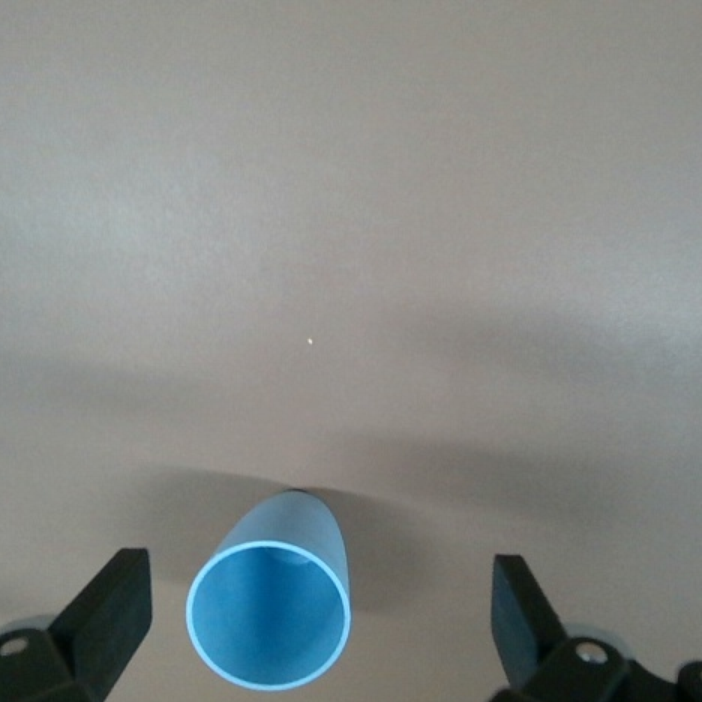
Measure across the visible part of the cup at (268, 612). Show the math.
True size ≈ 9.9 cm
Opposite edges: (261, 501), (273, 690)
Apparent size = sqrt((273 - 261)^2 + (690 - 501)^2) = 189 px
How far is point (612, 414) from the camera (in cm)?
36.9
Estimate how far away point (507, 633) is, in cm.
13.5
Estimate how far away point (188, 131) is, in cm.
34.5
